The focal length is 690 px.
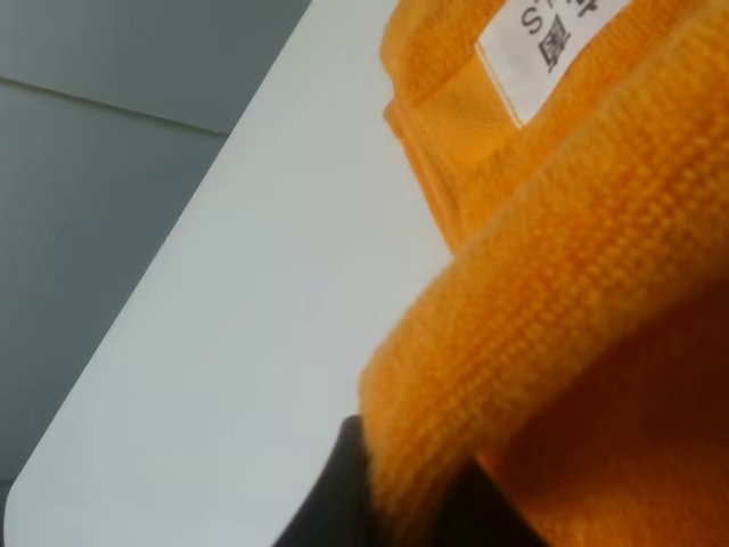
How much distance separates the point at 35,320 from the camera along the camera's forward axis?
0.503 meters

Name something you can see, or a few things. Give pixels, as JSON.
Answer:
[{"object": "white label", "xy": [548, 46]}]

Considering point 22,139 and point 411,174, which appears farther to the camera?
point 22,139

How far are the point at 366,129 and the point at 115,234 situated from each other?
30.4 cm

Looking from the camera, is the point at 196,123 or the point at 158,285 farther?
the point at 196,123

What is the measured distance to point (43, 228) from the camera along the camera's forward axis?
443mm

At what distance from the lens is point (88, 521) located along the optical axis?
1.108 ft

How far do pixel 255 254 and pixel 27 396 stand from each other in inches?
15.74

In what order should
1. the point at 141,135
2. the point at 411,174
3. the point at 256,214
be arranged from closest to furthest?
the point at 411,174
the point at 256,214
the point at 141,135

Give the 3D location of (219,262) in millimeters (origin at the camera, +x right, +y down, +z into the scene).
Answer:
(-57, -3, 274)

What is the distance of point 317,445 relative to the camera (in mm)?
224

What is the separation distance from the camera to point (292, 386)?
9.25 inches

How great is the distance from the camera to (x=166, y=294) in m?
0.301

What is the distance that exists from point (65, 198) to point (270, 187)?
0.768 feet

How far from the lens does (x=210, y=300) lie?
0.276 m

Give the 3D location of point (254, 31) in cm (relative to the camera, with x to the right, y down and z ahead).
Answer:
(-6.1, -13.6, 39.5)

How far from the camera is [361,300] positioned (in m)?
0.215

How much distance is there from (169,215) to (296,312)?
0.272 metres
